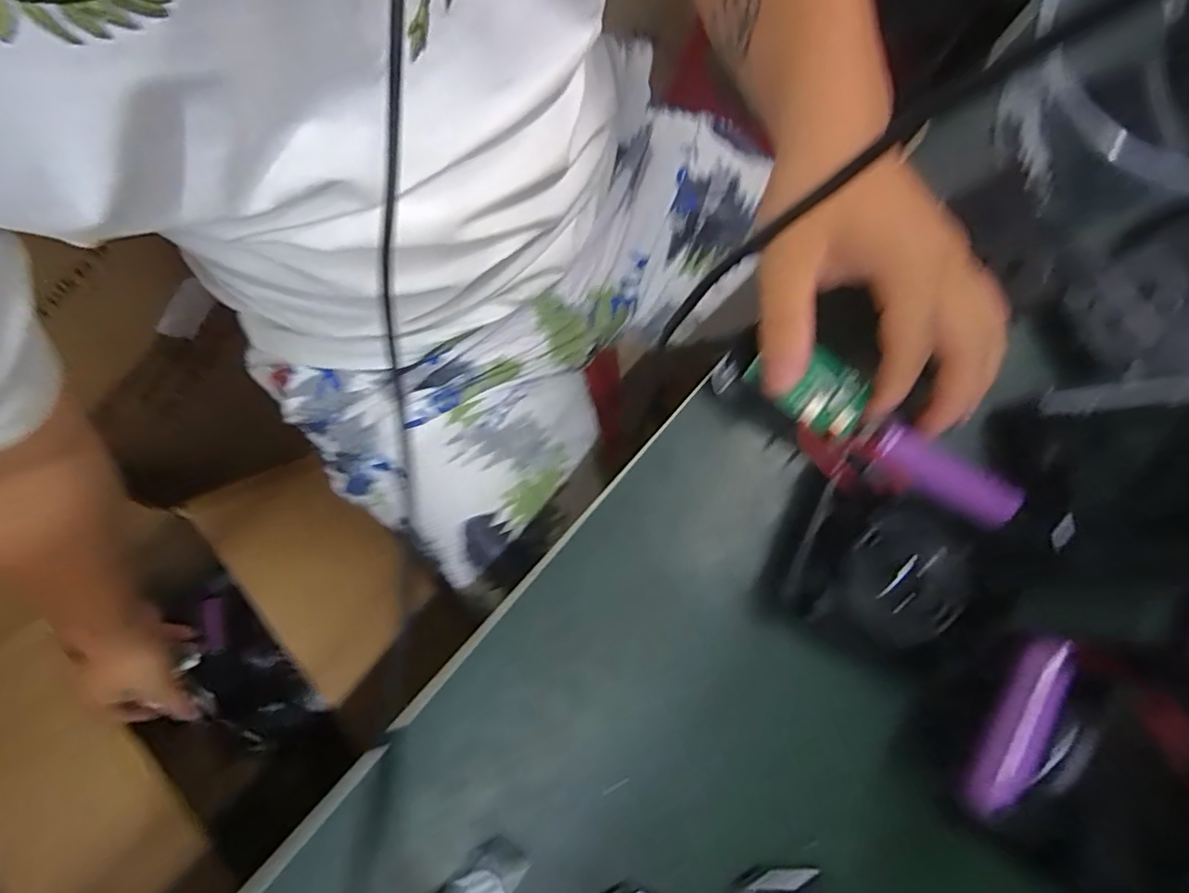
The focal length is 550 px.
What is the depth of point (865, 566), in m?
0.231
